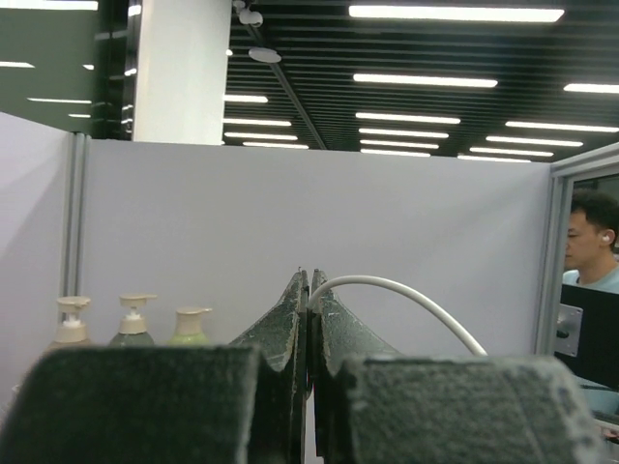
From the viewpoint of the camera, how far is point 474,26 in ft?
7.771

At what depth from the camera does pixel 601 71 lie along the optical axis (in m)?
2.785

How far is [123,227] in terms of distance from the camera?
840mm

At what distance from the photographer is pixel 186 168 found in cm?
82.0

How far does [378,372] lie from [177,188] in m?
0.854

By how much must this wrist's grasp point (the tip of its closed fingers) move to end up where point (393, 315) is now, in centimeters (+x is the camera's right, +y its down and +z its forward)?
(15.9, 14.8, 61.6)

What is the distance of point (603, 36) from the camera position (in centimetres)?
237.1

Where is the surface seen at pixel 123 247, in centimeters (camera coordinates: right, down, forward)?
(-42.9, 3.4, 84.1)

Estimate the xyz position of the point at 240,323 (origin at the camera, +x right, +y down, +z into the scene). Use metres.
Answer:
(-0.160, 0.193, 0.806)

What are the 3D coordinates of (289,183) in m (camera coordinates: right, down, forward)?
(-0.054, -0.103, 0.791)

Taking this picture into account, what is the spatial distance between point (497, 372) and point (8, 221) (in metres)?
0.903

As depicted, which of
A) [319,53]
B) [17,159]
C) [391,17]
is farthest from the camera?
[319,53]

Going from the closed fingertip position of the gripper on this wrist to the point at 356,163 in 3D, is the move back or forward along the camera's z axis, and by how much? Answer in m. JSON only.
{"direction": "forward", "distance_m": 0.624}

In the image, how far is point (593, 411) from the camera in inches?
32.54

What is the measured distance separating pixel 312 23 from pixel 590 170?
2362 mm

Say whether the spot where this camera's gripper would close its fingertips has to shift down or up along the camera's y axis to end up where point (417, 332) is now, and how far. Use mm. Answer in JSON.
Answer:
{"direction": "down", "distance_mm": 180}

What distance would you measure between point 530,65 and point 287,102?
219.7 cm

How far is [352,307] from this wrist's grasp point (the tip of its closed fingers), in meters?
0.644

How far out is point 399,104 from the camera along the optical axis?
3756mm

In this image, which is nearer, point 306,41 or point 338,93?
point 306,41

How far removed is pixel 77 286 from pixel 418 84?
10.204ft

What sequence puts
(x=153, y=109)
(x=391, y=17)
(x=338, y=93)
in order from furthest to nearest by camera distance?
(x=338, y=93), (x=391, y=17), (x=153, y=109)

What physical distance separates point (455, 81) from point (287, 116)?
6.113 feet

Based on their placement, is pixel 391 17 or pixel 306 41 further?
pixel 306 41

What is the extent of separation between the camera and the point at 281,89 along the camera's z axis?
3.616 metres

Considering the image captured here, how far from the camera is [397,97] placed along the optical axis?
357.8cm
